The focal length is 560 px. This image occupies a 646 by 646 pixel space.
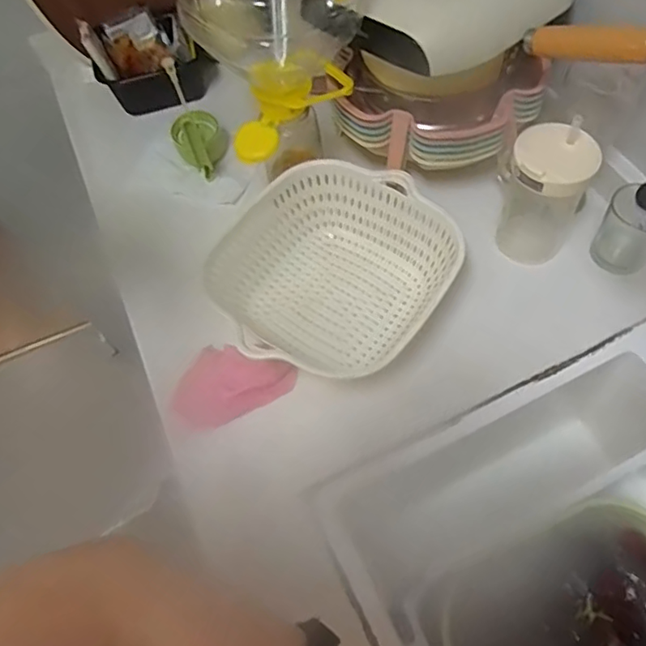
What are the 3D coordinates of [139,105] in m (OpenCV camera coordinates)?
(-0.268, -0.318, 0.832)

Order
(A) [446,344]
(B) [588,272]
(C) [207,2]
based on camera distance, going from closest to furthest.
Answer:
(C) [207,2] → (B) [588,272] → (A) [446,344]

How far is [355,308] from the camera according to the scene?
630 mm

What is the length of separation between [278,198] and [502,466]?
425 mm

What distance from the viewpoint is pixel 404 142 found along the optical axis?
0.63 meters

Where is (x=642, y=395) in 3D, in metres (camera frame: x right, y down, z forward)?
(0.345, 0.079, 0.586)

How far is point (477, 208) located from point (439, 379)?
9.81 inches

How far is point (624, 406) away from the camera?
2.011 feet

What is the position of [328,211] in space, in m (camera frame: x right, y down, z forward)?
(0.007, -0.132, 0.661)

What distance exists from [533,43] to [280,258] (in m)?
0.35

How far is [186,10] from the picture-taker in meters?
0.51

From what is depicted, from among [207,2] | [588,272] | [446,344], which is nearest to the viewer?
[207,2]

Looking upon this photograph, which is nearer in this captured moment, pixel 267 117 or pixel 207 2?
pixel 207 2

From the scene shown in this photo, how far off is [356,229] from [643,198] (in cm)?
34.1

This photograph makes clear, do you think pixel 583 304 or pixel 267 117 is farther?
pixel 583 304

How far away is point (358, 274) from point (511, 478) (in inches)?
11.96

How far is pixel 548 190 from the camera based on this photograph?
1.727ft

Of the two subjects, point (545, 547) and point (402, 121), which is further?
point (402, 121)

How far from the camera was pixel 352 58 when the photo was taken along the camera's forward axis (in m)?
0.64

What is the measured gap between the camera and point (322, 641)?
32.2 cm

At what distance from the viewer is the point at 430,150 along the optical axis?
633 millimetres

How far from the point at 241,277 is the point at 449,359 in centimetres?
33.5

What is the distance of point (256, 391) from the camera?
59.0 cm
